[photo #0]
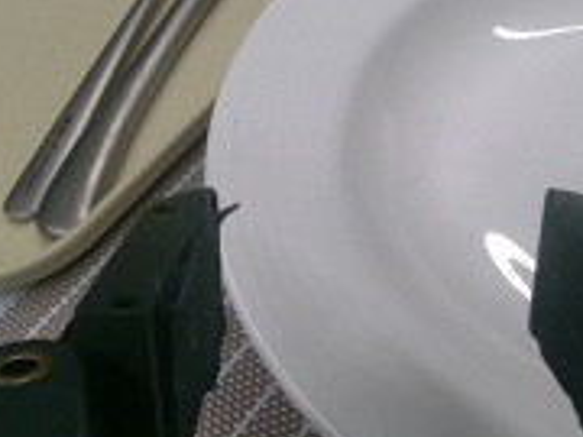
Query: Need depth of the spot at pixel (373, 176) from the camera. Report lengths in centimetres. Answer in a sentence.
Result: The distance from the camera to the spot at pixel (373, 176) is 17.3 centimetres.
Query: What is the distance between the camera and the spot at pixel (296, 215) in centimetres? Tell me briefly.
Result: The spot at pixel (296, 215) sits 15.5 centimetres from the camera.
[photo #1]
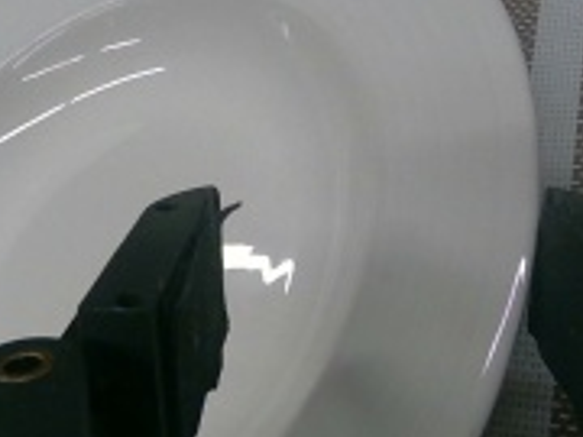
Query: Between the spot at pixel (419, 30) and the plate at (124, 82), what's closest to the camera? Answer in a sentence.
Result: Between the spot at pixel (419, 30) and the plate at (124, 82), the one more in the foreground is the spot at pixel (419, 30).
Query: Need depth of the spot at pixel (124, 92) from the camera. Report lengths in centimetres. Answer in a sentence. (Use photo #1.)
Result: From the look of it, the spot at pixel (124, 92) is 20.3 centimetres from the camera.
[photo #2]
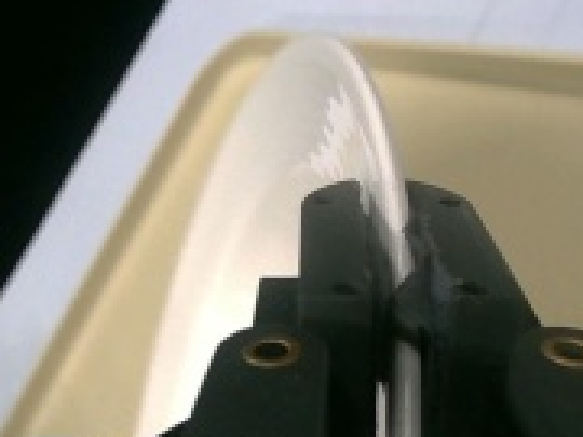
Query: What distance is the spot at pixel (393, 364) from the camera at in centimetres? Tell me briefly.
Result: The depth of the spot at pixel (393, 364) is 8.6 centimetres.
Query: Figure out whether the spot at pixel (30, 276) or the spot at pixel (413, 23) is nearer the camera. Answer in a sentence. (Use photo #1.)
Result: Comparing the spot at pixel (413, 23) with the spot at pixel (30, 276), the nearer to the camera is the spot at pixel (413, 23).
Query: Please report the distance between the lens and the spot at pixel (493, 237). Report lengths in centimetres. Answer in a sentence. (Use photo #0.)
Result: Measured from the camera, the spot at pixel (493, 237) is 17.0 centimetres away.
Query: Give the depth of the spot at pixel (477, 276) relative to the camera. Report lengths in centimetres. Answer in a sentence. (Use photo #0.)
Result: The spot at pixel (477, 276) appears at a camera distance of 16.3 centimetres.
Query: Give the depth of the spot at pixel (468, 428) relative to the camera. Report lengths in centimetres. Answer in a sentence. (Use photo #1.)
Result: Seen from the camera, the spot at pixel (468, 428) lies at a depth of 9.6 centimetres.
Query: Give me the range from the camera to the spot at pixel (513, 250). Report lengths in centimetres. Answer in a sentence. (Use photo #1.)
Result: The spot at pixel (513, 250) lies at roughly 9.7 centimetres from the camera.
